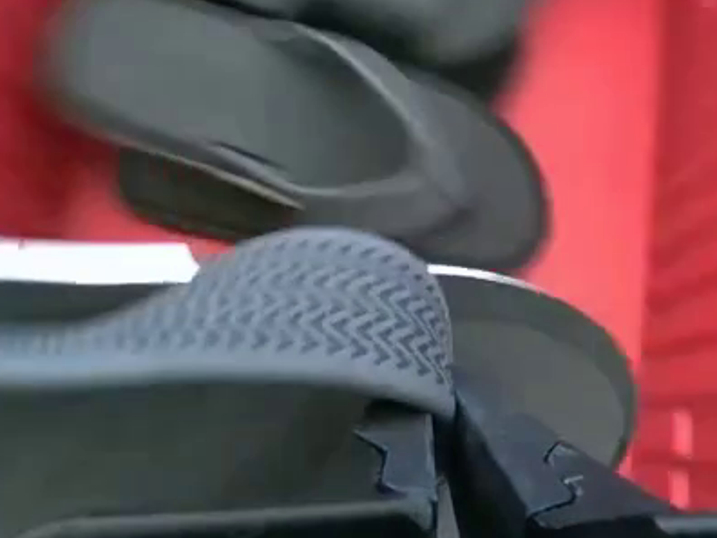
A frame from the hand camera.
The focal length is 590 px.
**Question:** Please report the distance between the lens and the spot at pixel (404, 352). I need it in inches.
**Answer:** It's roughly 3.5 in from the lens.

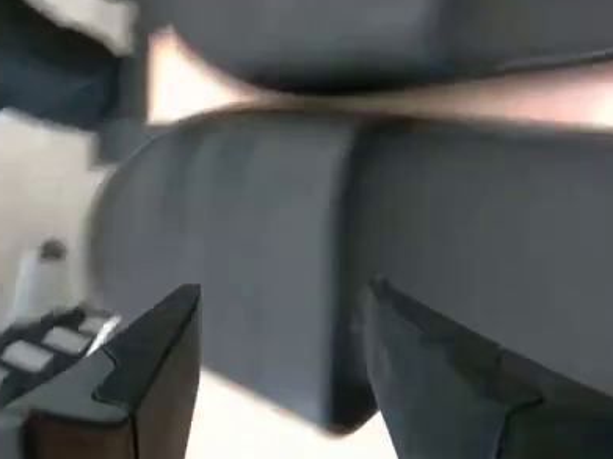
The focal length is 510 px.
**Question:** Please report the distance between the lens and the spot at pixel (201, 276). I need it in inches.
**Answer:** It's roughly 6.9 in from the lens.

